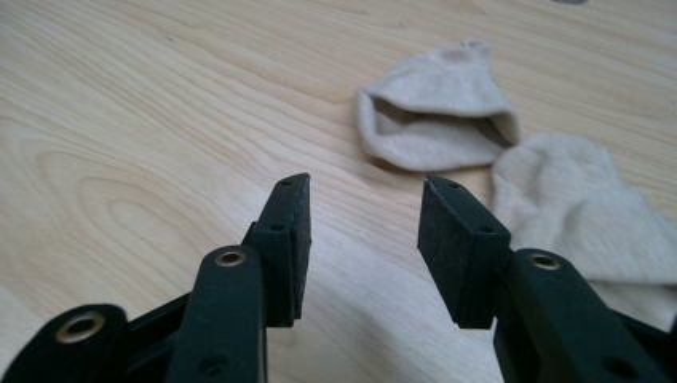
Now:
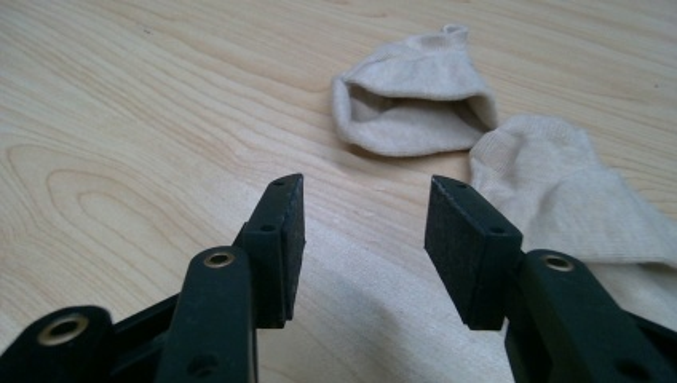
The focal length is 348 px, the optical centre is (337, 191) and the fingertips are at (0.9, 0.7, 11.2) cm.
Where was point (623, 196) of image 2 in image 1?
[646, 216]
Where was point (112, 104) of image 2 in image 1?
[138, 112]
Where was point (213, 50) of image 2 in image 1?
[236, 59]
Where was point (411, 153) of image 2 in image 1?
[435, 168]
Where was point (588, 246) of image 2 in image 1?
[614, 266]
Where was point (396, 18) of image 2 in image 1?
[415, 29]
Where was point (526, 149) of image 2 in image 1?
[548, 166]
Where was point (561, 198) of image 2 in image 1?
[585, 217]
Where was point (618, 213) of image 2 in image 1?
[642, 232]
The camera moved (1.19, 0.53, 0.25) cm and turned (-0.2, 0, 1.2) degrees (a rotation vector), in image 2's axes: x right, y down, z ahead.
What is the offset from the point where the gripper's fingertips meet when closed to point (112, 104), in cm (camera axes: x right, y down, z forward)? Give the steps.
Same point in image 1: (138, 112)
Lens distortion: small
With the camera's turn undone = (138, 112) rotated by (0.2, 0, -1.2) degrees = (136, 115)
Shift in x = 136 - 112 = 24 px
Pixels from centre = 136 - 337 = -201 px
Depth = (focal length * move right - pixels from centre * move ahead) / shift = (348 * 1.19 - (-201) * 0.25) / 24 = (414.12 - (-50.25)) / 24 = 464.37 / 24 = 19.3 cm
Right of the camera = (x - centre x) * depth / focal length = (112 - 337) * 19.3 / 348 = -12.5 cm
Down from the camera = (y - centre y) * depth / focal length = (104 - 191) * 19.3 / 348 = -4.8 cm
Offset = (right, down, depth) - fingertips = (-12.5, -4.8, 19.3) - (0.9, 0.7, 11.2) = (-13.4, -5.5, 8.1) cm
Between the fingers? no
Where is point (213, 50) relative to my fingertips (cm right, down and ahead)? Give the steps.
Same point in image 1: (236, 59)
Lens distortion: small
With the camera's turn undone = (236, 59) rotated by (0.2, 0, -1.2) degrees = (233, 60)
Shift in x = 233 - 213 = 20 px
Pixels from centre = 233 - 337 = -104 px
Depth = (focal length * move right - pixels from centre * move ahead) / shift = (348 * 1.19 - (-104) * 0.25) / 20 = (414.12 - (-26)) / 20 = 440.12 / 20 = 22.0 cm
Right of the camera = (x - centre x) * depth / focal length = (213 - 337) * 22.0 / 348 = -7.8 cm
Down from the camera = (y - centre y) * depth / focal length = (50 - 191) * 22.0 / 348 = -8.9 cm
Offset = (right, down, depth) - fingertips = (-7.8, -8.9, 22.0) - (0.9, 0.7, 11.2) = (-8.7, -9.6, 10.8) cm
Between the fingers? no
